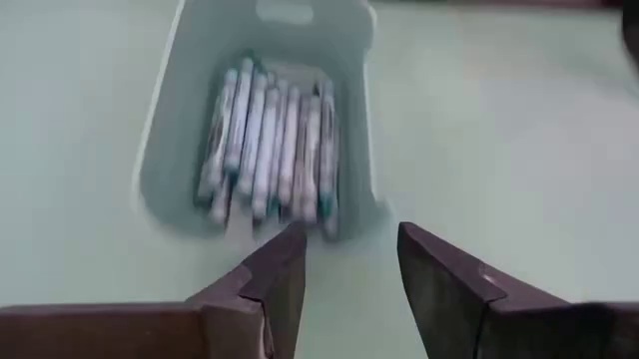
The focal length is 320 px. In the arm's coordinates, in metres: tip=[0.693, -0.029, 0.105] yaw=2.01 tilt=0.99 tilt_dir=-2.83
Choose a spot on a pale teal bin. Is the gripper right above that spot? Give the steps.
Pale teal bin: at (272, 36)
Going straight down, the gripper lands at: (315, 303)
Gap right in the image ≈ -0.038 m
Gap up in the image ≈ 0.142 m
Image right, in the arm's axes = (cos(yaw), sin(yaw)) = (cos(2.01), sin(2.01)) = (-0.425, 0.905)
Image up, in the arm's axes = (-sin(yaw), cos(yaw)) = (-0.905, -0.425)
Move = gap right · image right + gap up · image up = -0.038 · (-0.425, 0.905) + 0.142 · (-0.905, -0.425) = (-0.112, -0.095) m
Goal = tip + move = (0.693, -0.029) + (-0.112, -0.095) = (0.581, -0.124) m
Distance to move = √((-0.112)² + (-0.095)²) = 0.147 m
Lined up (within 0.02 m)? 0.147 ≥ 0.02, so no
